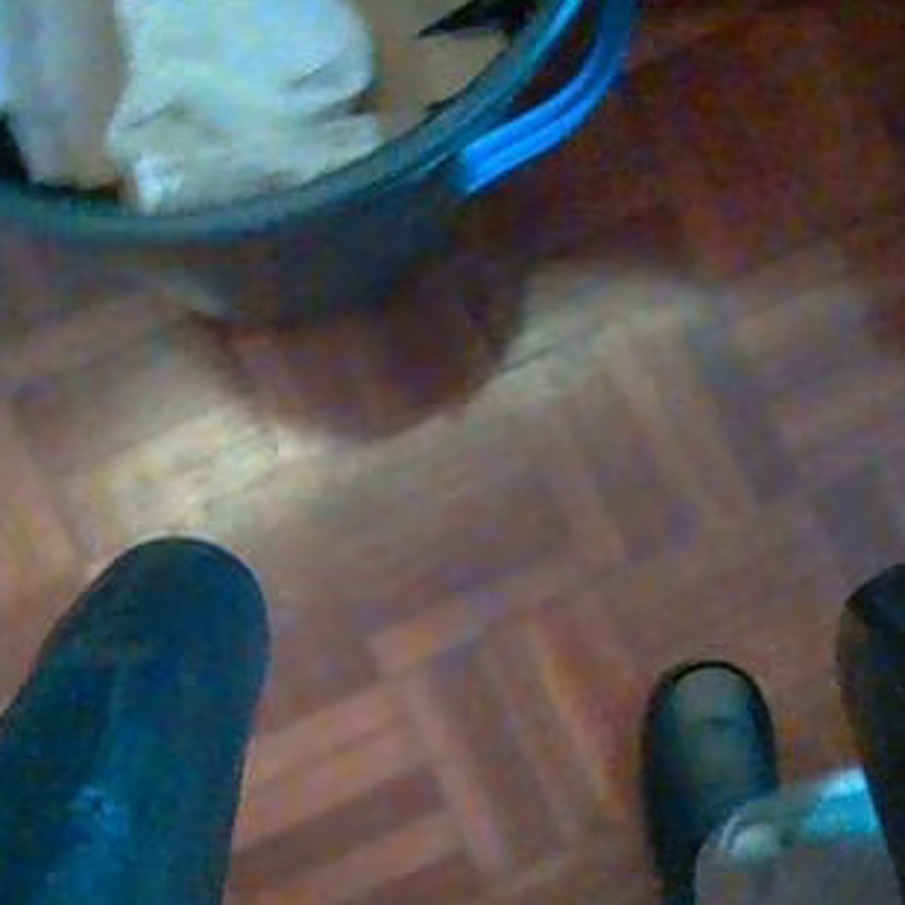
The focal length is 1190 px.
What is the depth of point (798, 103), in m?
0.634
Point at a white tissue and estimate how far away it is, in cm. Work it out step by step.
Pixel: (253, 60)
Endpoints: (120, 163), (346, 1)
Span in pixels = sqrt((346 - 120)^2 + (163 - 1)^2) = 278 px
Actual span ≈ 11.1 cm
Depth = focal length * actual span / span in pixels = 1190 * 11.1 / 278 = 47.5 cm
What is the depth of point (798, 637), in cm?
63.5
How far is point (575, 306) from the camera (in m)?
0.634
